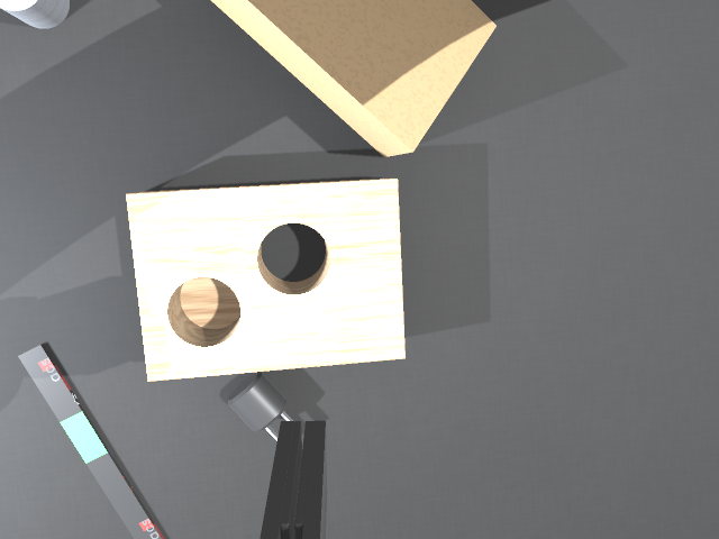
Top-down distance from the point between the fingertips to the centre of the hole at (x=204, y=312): 49 mm
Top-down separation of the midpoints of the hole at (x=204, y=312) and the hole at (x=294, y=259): 56 mm
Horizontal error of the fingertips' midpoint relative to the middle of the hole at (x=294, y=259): 23 mm
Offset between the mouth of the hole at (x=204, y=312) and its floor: 38 mm
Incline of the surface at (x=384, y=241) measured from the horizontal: 0 deg
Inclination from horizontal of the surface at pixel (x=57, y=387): 1 deg
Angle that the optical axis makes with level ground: 79 deg
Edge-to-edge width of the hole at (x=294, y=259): 39 mm
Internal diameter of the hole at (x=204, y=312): 38 mm
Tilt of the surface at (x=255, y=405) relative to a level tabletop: 1 deg
